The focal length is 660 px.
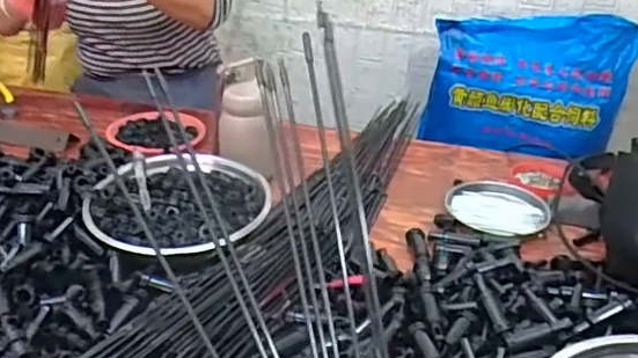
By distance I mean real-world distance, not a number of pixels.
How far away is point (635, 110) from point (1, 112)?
1.661 m

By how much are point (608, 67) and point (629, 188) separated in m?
1.106

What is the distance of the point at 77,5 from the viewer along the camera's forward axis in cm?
139.9

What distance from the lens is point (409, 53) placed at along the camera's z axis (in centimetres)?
203.1

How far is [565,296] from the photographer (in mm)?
721

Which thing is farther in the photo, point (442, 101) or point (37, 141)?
point (442, 101)

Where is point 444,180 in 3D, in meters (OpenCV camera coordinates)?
(0.193, 0.002, 1.036)

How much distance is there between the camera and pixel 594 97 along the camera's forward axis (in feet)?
5.676

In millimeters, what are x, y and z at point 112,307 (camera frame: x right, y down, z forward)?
(-217, 135, 686)

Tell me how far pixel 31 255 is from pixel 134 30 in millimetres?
858

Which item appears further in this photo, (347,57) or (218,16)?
(347,57)

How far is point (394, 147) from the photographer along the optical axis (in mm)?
1126

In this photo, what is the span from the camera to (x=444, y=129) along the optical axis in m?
1.842

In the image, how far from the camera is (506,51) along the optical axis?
1.708m

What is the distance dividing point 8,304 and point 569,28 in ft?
4.828

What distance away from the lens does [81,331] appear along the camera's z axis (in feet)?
2.174

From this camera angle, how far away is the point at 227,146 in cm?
100.5

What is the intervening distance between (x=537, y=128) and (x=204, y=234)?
3.980 ft

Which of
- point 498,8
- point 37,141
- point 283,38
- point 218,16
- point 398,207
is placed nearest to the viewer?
point 398,207

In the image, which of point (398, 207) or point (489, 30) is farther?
point (489, 30)

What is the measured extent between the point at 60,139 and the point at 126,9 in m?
0.456

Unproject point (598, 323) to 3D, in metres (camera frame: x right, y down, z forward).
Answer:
(0.282, 0.146, 0.685)

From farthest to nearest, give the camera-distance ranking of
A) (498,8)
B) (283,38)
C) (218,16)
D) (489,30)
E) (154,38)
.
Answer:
(283,38), (498,8), (489,30), (154,38), (218,16)
